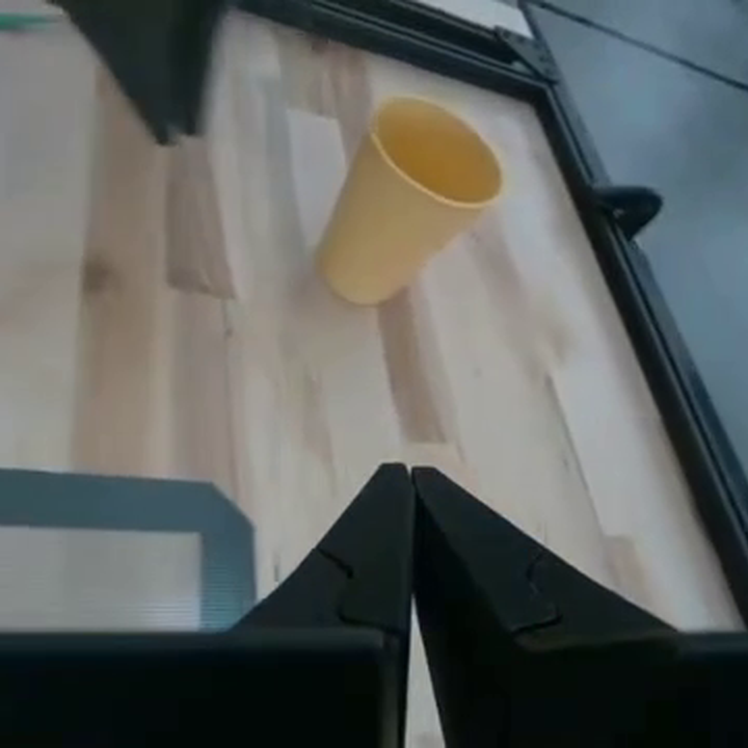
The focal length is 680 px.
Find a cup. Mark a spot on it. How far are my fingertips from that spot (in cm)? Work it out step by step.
Where the fingertips would meet: at (412, 492), depth ≈ 10.9 cm
Cup: at (420, 188), depth ≈ 33.3 cm
Ahead = object depth - fingertip depth = 33.3 - 10.9 = 22.4 cm
Right of the fingertips ≈ 2.6 cm
Down from the fingertips ≈ -11.2 cm
Straight-line distance = √(ahead² + right² + down²) = √(22.4² + 2.6² + (-11.2)²) = 25.2 cm
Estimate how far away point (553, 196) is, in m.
0.590
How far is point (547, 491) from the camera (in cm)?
41.0
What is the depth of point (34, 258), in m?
0.344
